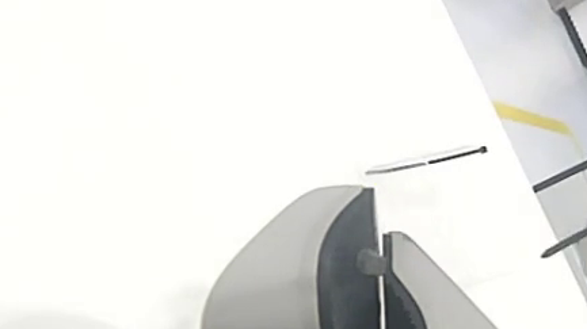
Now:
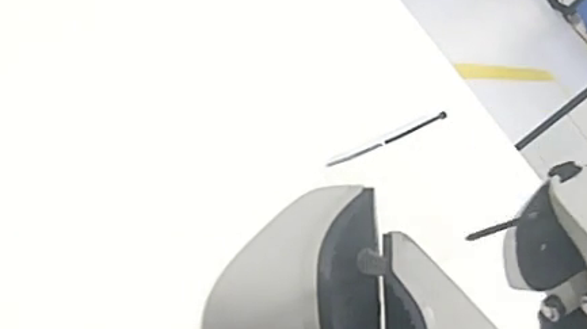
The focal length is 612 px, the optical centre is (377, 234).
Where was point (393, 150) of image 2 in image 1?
[433, 170]
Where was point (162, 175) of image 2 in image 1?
[223, 144]
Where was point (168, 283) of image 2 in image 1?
[214, 247]
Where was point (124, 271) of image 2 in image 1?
[178, 226]
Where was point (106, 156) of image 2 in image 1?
[178, 114]
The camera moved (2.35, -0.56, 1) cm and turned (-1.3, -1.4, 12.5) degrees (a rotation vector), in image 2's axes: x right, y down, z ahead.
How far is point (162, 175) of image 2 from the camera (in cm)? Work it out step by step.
In image 1: (223, 144)
Lens distortion: small
Corrected for the turn = (223, 144) rotated by (1.3, 1.4, -12.5) degrees = (221, 164)
Parallax in x = 221 − 162 = 59 px
Pixels from centre = 221 − 377 = -156 px
Depth = (focal length × move right − pixels from centre × move ahead) ÷ parallax = (612 × 2.35 − (-156) × 1) ÷ 59 = (1438.2 − (-156)) ÷ 59 = 1594.2 ÷ 59 = 27.0 cm
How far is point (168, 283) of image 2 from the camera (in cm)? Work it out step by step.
In image 1: (214, 247)
Lens distortion: small
Corrected for the turn = (214, 247) rotated by (1.3, 1.4, -12.5) degrees = (235, 266)
Parallax in x = 235 − 168 = 67 px
Pixels from centre = 235 − 377 = -142 px
Depth = (focal length × move right − pixels from centre × move ahead) ÷ parallax = (612 × 2.35 − (-142) × 1) ÷ 67 = (1438.2 − (-142)) ÷ 67 = 1580.2 ÷ 67 = 23.6 cm
